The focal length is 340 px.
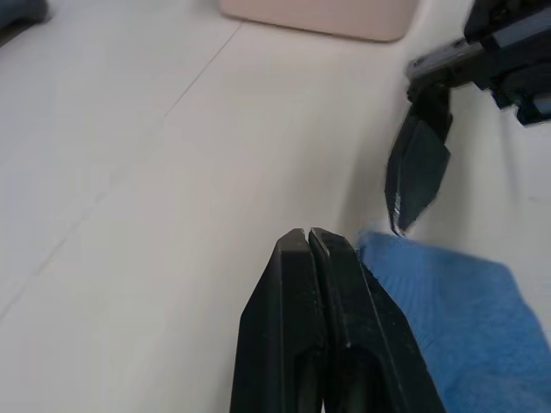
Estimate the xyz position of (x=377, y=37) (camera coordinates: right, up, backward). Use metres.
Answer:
(0.097, 0.161, -0.321)

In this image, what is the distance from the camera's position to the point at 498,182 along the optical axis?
0.759 feet

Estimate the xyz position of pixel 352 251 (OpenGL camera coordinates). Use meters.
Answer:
(0.018, -0.010, -0.077)

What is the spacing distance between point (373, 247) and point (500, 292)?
7.1 cm

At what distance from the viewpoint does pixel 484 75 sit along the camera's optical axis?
148 mm

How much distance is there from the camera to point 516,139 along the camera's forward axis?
9.93 inches

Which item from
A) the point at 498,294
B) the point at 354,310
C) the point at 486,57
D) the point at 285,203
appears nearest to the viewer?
the point at 354,310

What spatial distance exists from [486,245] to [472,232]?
0.011 metres

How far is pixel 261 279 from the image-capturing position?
75mm

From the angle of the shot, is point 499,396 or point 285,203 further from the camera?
point 285,203

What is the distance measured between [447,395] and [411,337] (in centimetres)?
12.8

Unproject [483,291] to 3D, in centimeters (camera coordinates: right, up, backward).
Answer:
(11.4, -4.7, -18.5)

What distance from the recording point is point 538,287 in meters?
0.187

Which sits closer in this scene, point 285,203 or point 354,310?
point 354,310

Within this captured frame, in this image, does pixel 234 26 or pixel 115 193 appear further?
pixel 234 26

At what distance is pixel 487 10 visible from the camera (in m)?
0.130

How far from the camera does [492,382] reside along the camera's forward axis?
0.523 ft

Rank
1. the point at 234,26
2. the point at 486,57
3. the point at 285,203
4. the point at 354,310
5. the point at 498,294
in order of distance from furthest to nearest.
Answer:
1. the point at 234,26
2. the point at 285,203
3. the point at 498,294
4. the point at 486,57
5. the point at 354,310

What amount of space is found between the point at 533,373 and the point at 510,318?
2.6 cm

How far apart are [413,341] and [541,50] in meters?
0.128

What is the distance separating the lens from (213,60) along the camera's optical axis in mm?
354

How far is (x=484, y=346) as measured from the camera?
16.9 centimetres
